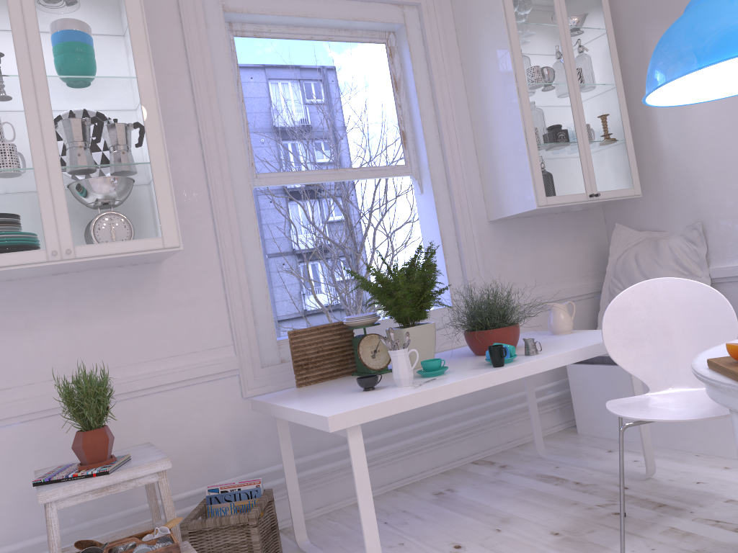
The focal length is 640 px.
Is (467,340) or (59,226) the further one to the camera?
(467,340)

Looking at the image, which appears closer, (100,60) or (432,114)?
(100,60)

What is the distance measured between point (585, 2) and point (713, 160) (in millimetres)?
1122

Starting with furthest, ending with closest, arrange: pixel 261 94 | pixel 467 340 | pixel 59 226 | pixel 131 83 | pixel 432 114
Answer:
pixel 432 114
pixel 261 94
pixel 467 340
pixel 131 83
pixel 59 226

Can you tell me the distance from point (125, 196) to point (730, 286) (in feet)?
9.96

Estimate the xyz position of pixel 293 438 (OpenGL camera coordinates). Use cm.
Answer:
(-35, -75, -293)

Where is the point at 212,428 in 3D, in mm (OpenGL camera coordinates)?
(-674, -659, -2762)

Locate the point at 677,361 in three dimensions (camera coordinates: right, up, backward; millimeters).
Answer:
(1100, -305, -2281)

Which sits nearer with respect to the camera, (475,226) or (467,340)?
(467,340)

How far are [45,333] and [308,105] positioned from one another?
1665 mm

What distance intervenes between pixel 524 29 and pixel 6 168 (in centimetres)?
252

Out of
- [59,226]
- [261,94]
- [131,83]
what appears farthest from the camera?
[261,94]

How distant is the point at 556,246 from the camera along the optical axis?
3834 mm

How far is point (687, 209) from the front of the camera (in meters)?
3.57

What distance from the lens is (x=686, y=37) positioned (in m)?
1.75

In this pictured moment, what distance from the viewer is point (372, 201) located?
497cm

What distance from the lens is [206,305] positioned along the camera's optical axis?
2797mm

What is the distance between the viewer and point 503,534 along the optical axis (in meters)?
2.36

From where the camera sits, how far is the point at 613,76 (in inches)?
143

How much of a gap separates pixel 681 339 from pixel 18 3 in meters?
2.59

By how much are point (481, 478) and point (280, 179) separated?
1.74 m

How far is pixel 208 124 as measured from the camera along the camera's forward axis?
2.87 metres

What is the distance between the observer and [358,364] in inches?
107
